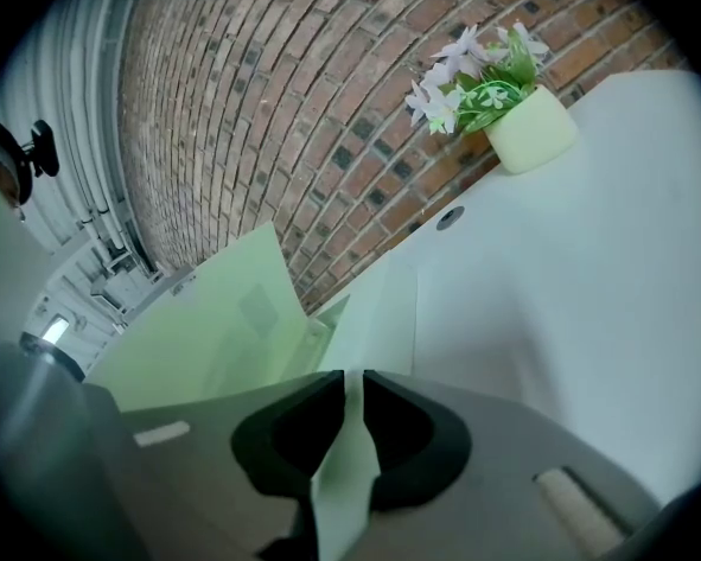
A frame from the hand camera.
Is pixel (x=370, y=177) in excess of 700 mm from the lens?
no
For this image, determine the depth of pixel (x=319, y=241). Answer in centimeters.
53.1
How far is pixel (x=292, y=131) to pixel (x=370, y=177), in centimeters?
22.0
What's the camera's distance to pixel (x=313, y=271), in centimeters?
62.5
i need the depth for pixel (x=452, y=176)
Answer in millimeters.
304
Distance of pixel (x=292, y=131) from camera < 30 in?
yes
